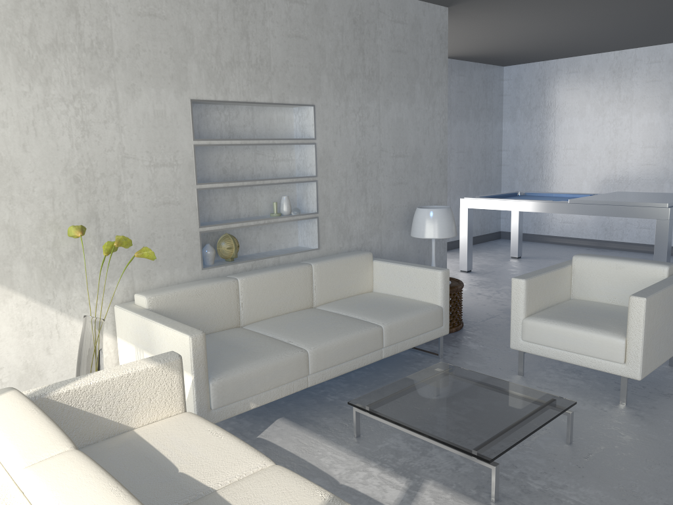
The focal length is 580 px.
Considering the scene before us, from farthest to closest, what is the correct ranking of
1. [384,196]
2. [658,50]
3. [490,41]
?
[658,50] → [490,41] → [384,196]

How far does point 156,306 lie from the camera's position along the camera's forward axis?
3031 millimetres

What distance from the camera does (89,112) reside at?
2.93m

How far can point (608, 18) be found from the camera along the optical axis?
211 inches

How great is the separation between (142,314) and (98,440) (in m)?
0.89

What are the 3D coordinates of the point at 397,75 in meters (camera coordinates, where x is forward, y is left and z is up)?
(4.45, -0.46, 1.35)

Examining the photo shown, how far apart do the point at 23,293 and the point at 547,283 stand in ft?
9.53

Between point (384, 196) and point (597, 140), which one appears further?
point (597, 140)

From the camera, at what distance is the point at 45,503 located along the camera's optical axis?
48.5 inches

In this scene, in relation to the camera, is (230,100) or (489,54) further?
(489,54)

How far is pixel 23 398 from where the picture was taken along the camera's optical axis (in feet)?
5.70

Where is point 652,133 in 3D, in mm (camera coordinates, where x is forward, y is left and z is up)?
(7078, -3835, 1449)

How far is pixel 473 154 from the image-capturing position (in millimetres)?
8090

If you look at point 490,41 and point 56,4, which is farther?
point 490,41

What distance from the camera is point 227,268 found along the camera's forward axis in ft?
11.8

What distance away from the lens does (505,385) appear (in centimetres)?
289

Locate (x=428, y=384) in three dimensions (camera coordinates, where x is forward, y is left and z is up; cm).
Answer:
(294, -47, -66)

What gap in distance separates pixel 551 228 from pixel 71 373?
686 cm

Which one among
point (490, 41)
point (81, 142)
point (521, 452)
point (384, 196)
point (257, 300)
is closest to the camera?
point (521, 452)

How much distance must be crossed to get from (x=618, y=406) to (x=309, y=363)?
1.64m

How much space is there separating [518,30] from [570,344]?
3797 millimetres

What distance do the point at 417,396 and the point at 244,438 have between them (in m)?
0.86

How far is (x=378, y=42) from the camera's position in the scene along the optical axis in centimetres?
428
